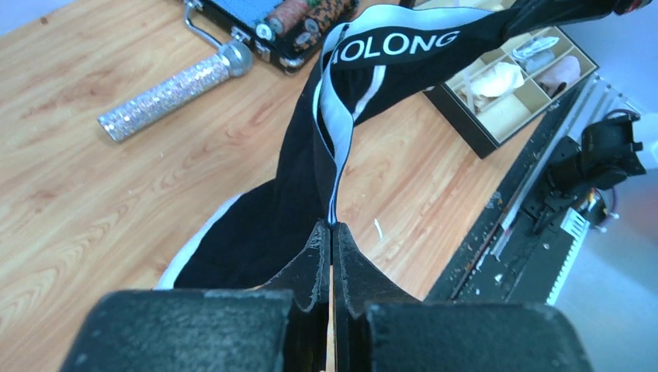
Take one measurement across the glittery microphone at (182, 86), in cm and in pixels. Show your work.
True span ≈ 22.7 cm
Opposite edges: (105, 129), (249, 50)
Span in pixels = √((249 - 105)² + (129 - 50)²) = 164 px
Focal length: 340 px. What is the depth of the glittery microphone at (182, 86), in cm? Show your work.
Depth = focal length × true span / span in pixels = 340 × 22.7 / 164 = 47.1 cm
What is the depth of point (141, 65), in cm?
50.6
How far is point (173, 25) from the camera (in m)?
0.542
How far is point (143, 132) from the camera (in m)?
0.472
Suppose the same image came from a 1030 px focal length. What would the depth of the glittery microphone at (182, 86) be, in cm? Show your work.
Depth = focal length × true span / span in pixels = 1030 × 22.7 / 164 = 142.6 cm
